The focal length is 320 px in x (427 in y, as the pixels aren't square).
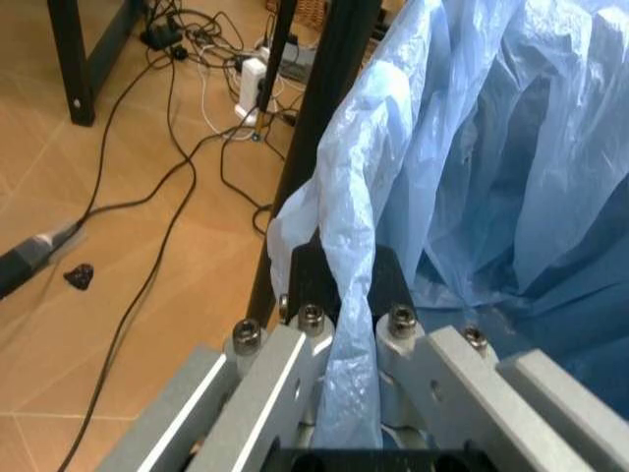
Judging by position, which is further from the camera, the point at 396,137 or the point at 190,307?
the point at 190,307

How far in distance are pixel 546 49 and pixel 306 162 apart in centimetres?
24.6

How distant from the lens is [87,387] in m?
0.60

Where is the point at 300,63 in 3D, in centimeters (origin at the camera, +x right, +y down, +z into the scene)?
(-6.7, -60.7, 147.1)

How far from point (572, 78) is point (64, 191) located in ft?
3.33

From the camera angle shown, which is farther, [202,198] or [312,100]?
[202,198]

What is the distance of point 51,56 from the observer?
1093mm

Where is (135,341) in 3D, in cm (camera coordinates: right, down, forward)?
(-37.8, 16.2, 66.6)

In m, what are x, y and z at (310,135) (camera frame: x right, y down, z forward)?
(-0.005, -0.083, 0.342)

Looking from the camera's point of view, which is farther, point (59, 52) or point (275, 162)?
point (275, 162)

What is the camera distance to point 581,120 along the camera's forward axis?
0.15 m

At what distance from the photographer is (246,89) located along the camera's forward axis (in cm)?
116.1

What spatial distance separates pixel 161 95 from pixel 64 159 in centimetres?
38.2

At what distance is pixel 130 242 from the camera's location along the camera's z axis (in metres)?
0.79

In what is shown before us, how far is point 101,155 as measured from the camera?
3.001 feet

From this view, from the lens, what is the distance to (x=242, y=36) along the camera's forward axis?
1.61m

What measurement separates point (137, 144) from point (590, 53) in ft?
3.56

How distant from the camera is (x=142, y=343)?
668mm

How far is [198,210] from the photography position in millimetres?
906

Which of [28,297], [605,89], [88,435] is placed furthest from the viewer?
[28,297]

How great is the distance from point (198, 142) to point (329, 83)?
2.819 ft

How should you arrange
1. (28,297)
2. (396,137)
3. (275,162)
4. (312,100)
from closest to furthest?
(396,137) < (312,100) < (28,297) < (275,162)

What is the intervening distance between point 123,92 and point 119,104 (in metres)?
0.06
